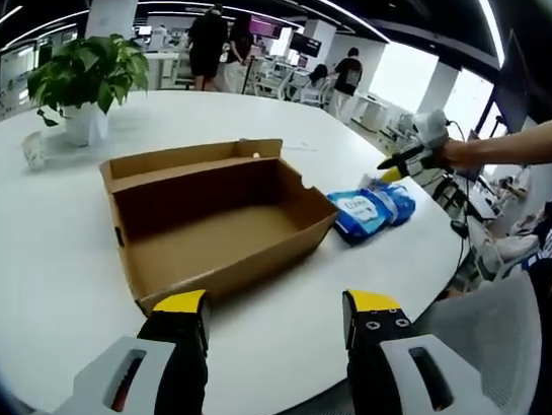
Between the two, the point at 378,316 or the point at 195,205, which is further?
the point at 195,205

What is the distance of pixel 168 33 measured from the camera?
10.863 ft

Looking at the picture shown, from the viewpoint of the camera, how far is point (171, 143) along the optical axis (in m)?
0.494

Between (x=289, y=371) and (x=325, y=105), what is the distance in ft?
13.498

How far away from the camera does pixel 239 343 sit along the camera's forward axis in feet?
0.703

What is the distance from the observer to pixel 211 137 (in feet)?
1.858

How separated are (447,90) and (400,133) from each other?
173.7 cm

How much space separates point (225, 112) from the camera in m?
0.759

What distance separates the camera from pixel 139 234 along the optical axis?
27.6cm

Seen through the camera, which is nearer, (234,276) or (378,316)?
(378,316)

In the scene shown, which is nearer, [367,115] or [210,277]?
[210,277]

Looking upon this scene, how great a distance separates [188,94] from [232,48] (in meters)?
2.009

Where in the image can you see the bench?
(37, 252)

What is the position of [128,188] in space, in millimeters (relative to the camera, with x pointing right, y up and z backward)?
(-189, 23, -225)

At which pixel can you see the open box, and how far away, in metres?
[215,216], 0.353 metres

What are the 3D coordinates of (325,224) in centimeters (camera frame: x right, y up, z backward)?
(7.1, -2.5, -30.3)

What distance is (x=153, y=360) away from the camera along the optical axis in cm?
4.9

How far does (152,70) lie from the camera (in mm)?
2119

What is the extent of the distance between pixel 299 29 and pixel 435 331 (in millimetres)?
7788
